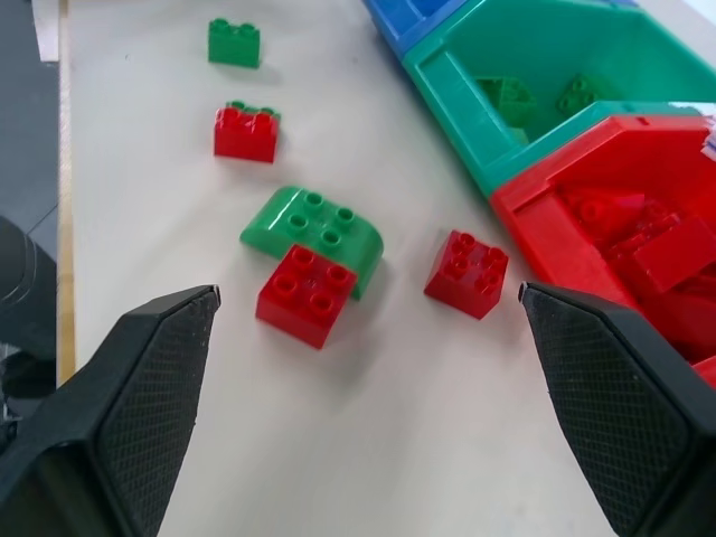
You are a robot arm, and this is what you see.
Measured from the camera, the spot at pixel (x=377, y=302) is 21.2 cm away.
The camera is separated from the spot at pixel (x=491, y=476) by 17.5 cm.
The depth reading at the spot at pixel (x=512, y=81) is 31.5 cm.
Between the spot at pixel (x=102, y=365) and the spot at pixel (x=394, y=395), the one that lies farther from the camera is the spot at pixel (x=394, y=395).
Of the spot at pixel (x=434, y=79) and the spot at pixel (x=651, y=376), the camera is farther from the spot at pixel (x=434, y=79).
